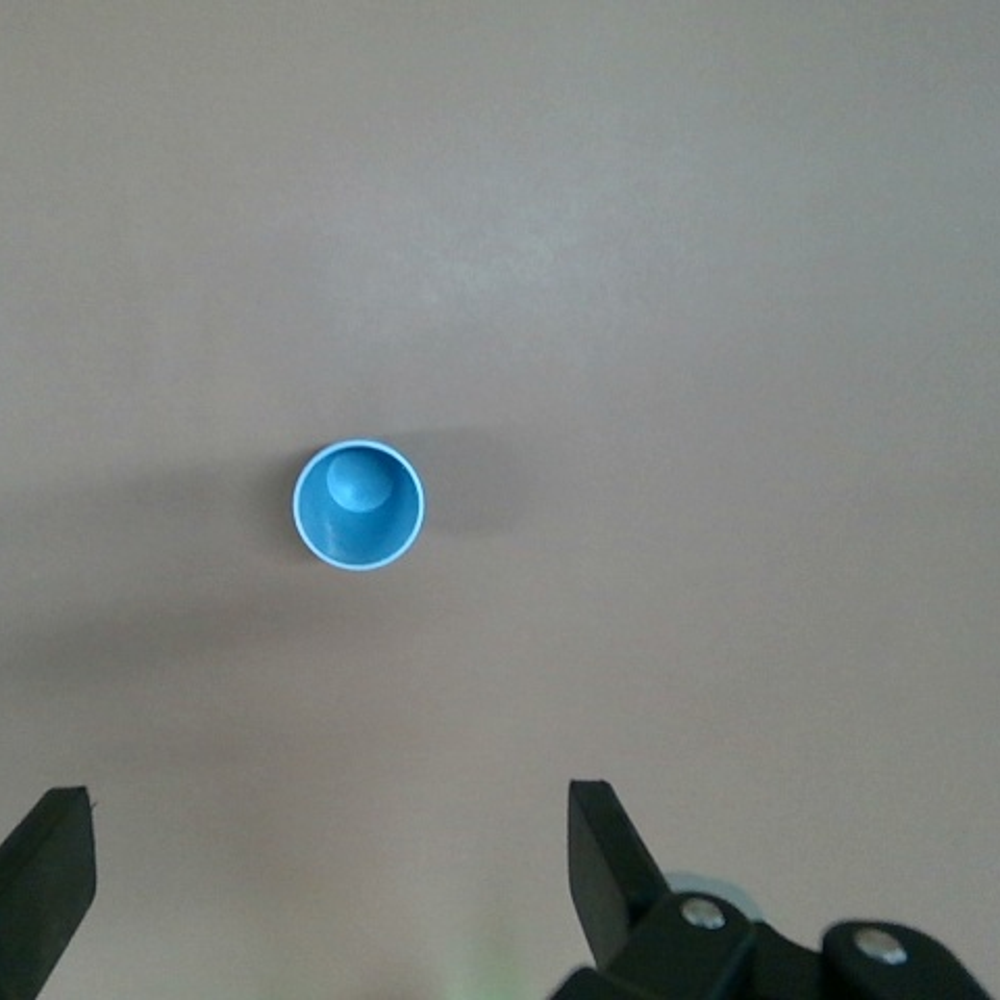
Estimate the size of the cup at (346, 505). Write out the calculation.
Physical size ≈ 8.6 cm
Edge pixels: (294, 505), (423, 505)
Size in the image = 423 - 294 = 129 px
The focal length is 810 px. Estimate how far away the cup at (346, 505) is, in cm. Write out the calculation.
Depth = focal length × physical size / size in the image = 810 × 8.6 / 129 = 54.0 cm
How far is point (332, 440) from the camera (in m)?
0.573
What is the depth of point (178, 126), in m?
0.528
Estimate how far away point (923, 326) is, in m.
0.555
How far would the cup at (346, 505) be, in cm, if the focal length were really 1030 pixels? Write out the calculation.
Depth = focal length × physical size / size in the image = 1030 × 8.6 / 129 = 68.7 cm
